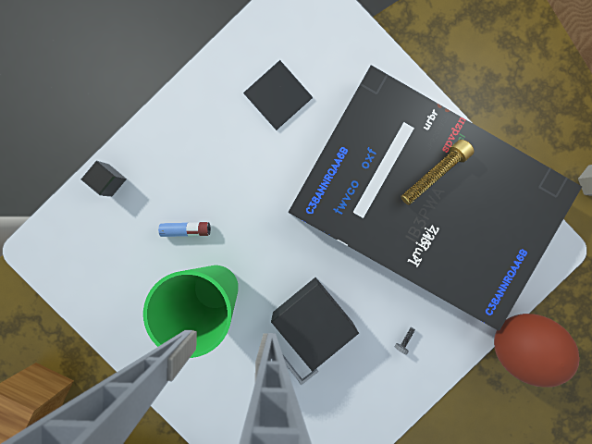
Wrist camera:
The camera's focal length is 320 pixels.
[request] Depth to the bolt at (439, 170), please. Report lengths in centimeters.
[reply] ~29.4 cm.
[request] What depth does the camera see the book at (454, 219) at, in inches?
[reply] ~12.2 in.
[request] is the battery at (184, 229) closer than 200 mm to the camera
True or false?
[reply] False.
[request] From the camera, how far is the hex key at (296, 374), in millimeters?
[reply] ~342 mm.
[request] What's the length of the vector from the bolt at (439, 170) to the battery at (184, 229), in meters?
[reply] ~0.254 m.
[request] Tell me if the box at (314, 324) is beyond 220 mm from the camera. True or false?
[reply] True.
